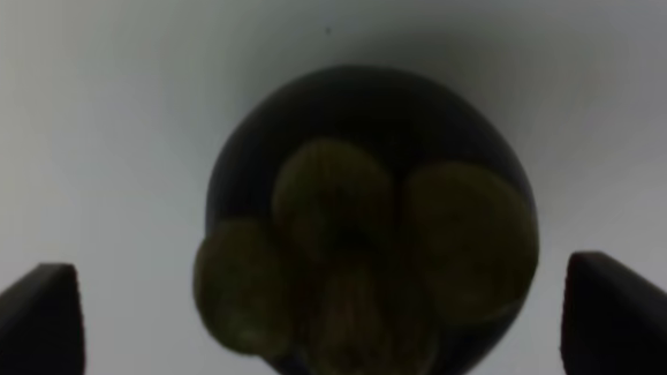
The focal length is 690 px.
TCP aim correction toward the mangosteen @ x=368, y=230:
Right by 0.8 cm, up by 0.7 cm.
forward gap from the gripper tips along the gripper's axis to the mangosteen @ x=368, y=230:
1.0 cm.
